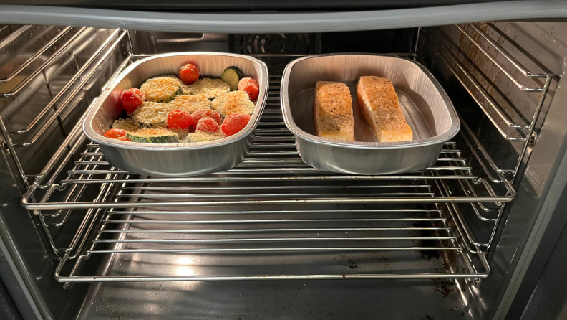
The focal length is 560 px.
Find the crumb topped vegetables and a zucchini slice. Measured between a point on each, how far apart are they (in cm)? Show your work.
Crumb topped vegetables: at (186, 108), depth ≈ 56.4 cm
Zucchini slice: at (153, 136), depth ≈ 49.1 cm
Offset across the image ≈ 3.5 cm
Depth offset = 56.4 - 49.1 = 7.3 cm
Total distance = √(offset across the image² + depth offset²) = √(3.5² + 7.3²) = 8.1 cm
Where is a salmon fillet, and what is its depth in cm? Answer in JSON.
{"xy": [382, 109], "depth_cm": 55.7}
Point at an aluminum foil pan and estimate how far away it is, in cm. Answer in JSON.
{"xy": [175, 151], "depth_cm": 46.7}
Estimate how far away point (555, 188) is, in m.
0.446
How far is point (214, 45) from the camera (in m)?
0.654
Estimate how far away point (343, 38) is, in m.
0.655
